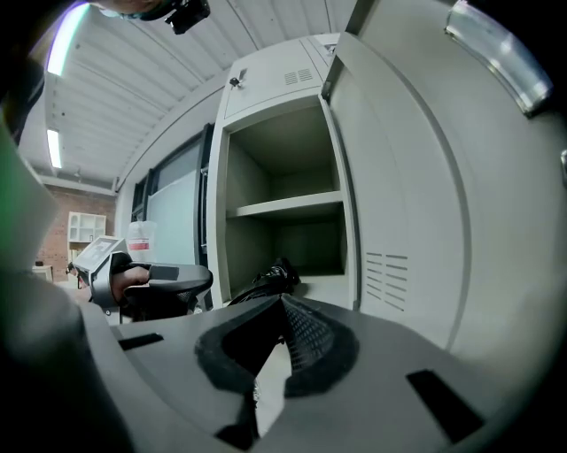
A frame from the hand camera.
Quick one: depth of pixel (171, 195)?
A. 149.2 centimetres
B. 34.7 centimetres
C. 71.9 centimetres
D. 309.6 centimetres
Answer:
A.
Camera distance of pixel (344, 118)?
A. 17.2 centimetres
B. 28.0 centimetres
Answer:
A.
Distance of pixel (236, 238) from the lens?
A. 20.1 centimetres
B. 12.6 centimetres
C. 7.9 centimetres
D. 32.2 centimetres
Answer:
D.
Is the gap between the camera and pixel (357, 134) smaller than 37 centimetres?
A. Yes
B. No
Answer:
A.
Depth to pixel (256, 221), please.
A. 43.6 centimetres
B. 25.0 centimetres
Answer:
A.
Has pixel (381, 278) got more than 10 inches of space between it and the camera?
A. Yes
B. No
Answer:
B.
